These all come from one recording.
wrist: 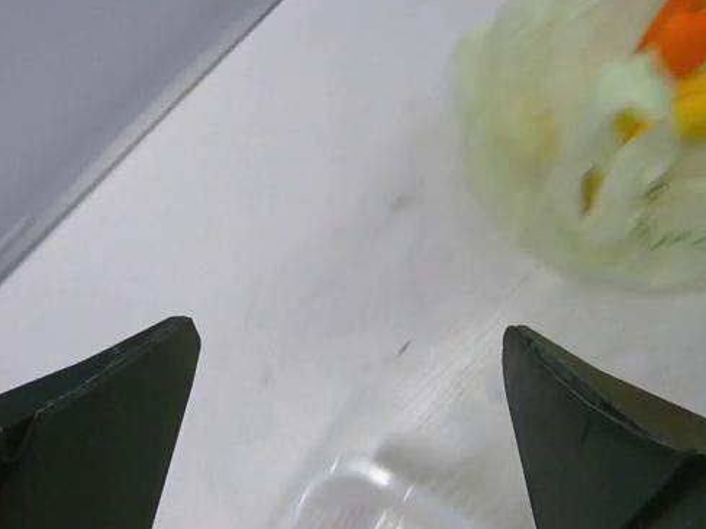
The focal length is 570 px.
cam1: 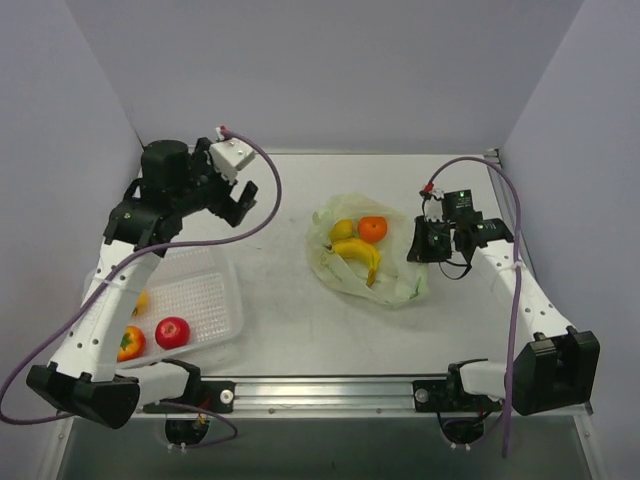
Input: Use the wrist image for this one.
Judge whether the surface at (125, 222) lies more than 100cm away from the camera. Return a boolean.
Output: false
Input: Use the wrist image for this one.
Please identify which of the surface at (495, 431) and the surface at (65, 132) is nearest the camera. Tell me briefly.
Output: the surface at (495, 431)
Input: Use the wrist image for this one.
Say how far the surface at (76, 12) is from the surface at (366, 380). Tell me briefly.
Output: Somewhere around 40.5cm.
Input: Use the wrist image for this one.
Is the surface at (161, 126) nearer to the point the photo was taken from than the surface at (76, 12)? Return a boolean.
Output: false
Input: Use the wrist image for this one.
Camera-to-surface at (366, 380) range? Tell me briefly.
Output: Looks like 47.5cm.
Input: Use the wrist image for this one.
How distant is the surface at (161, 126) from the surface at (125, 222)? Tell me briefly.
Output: approx 10.5cm
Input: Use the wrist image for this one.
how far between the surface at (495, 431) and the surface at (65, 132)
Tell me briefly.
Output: Estimated: 50.3cm.
